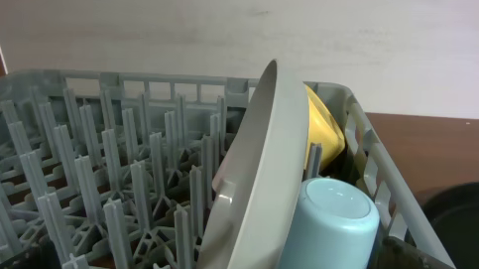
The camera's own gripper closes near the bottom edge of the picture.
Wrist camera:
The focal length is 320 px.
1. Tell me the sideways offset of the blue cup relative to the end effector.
6.6 centimetres to the right
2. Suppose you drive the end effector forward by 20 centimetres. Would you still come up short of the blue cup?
No
